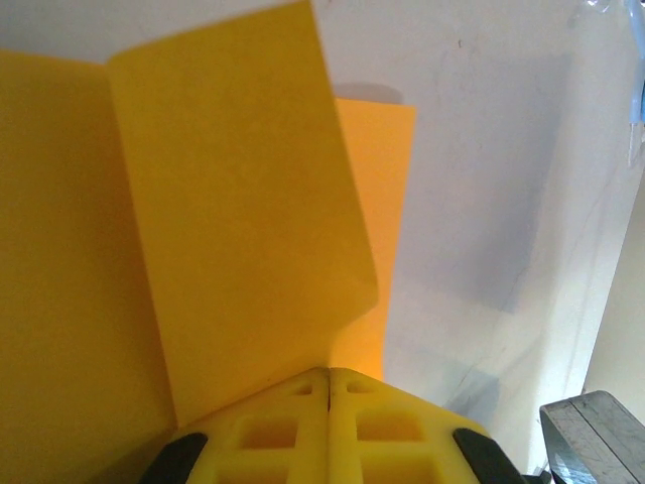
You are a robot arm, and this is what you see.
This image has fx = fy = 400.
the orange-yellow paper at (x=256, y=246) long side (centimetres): 6.4
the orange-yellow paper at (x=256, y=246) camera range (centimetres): 6.7
